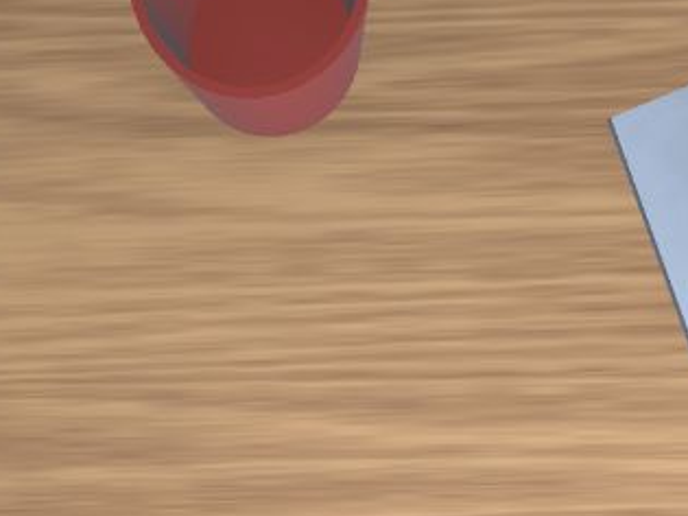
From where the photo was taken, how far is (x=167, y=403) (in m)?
0.33

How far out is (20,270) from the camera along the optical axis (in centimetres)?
32.6

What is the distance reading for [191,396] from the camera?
328mm

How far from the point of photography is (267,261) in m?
0.33

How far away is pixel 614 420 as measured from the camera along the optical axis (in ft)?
1.08

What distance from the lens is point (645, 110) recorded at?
12.77 inches

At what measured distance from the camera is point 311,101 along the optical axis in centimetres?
27.4

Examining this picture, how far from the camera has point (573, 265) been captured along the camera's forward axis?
12.98 inches

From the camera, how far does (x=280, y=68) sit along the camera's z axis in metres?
0.32
